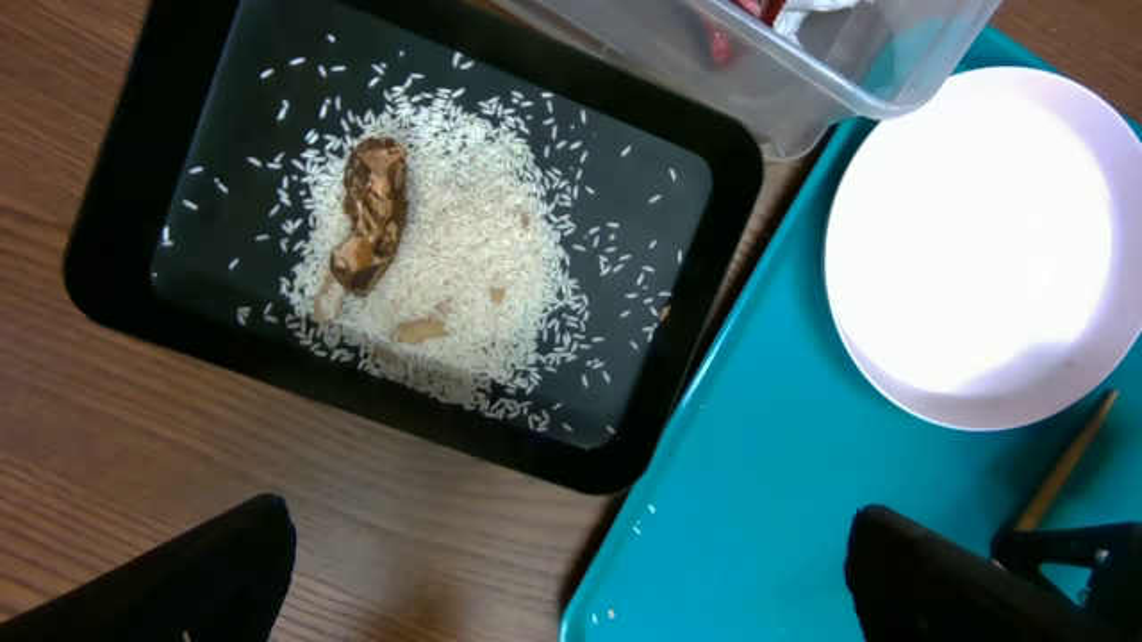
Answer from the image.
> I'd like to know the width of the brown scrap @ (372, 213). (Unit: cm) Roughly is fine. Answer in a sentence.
From the image, the width of the brown scrap @ (372, 213) is estimated at 3 centimeters.
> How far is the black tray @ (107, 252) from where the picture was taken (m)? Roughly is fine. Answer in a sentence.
The camera sees the black tray @ (107, 252) at a depth of 0.26 meters.
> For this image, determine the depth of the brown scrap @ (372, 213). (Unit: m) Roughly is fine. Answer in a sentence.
Along the camera's viewing axis, the brown scrap @ (372, 213) is 0.26 meters out.
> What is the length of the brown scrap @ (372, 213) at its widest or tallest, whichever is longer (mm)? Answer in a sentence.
From one end to the other, the brown scrap @ (372, 213) is roughly 73 millimeters.
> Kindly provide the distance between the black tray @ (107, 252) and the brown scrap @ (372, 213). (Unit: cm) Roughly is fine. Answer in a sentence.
Between the black tray @ (107, 252) and the brown scrap @ (372, 213), the distance is 12 centimeters.
